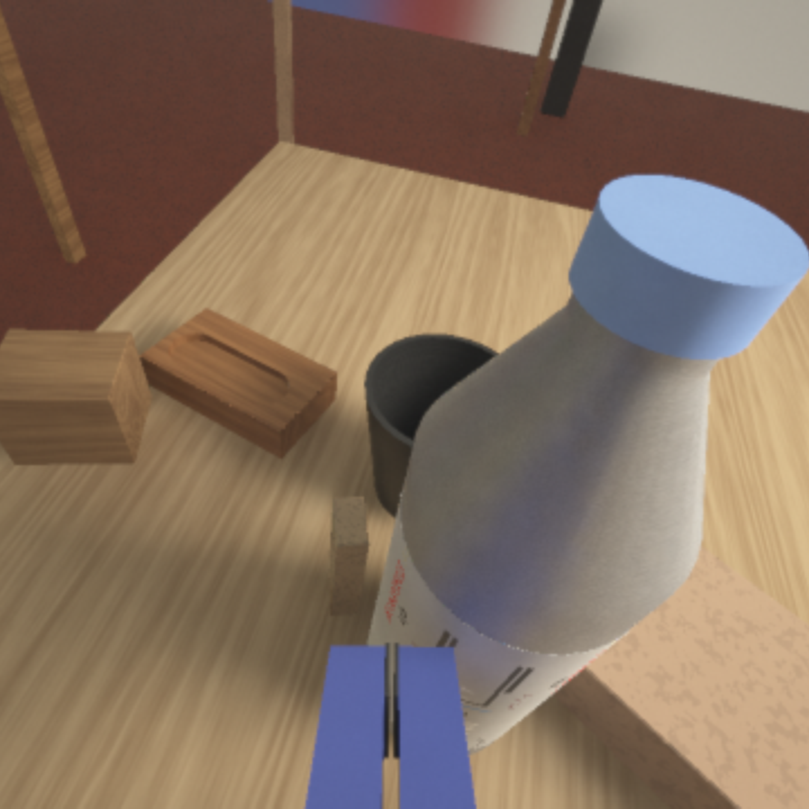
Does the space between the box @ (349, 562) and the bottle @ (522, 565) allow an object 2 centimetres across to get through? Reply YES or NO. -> NO
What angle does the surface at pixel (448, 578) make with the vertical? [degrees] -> 0
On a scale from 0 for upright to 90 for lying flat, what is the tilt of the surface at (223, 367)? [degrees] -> 90
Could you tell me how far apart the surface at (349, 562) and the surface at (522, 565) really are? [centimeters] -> 12
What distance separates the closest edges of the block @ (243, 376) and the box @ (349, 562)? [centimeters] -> 7
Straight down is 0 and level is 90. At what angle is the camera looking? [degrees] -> 42
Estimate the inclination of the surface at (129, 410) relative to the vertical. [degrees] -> 0
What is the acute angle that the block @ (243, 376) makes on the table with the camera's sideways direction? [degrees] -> 28
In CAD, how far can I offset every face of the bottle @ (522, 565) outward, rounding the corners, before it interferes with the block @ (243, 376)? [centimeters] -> 10
